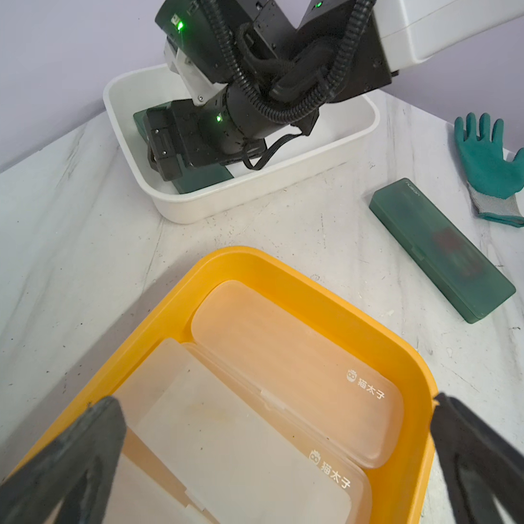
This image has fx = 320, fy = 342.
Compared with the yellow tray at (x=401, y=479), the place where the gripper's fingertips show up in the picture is higher.
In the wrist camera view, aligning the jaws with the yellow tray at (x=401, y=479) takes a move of 3.6 in right and 7.4 in down.
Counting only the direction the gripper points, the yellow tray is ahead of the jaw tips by 3.2 in.
